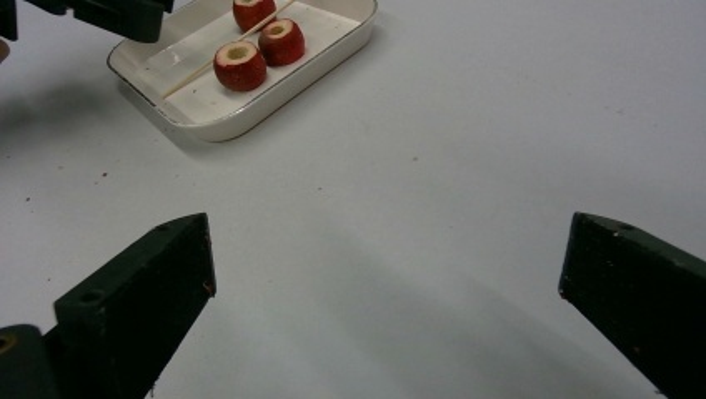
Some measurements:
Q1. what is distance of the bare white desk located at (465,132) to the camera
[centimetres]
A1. 17.3 cm

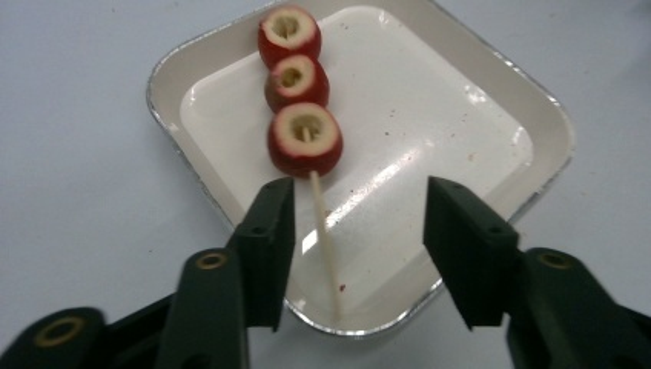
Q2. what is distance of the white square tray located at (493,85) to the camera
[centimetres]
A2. 16.9 cm

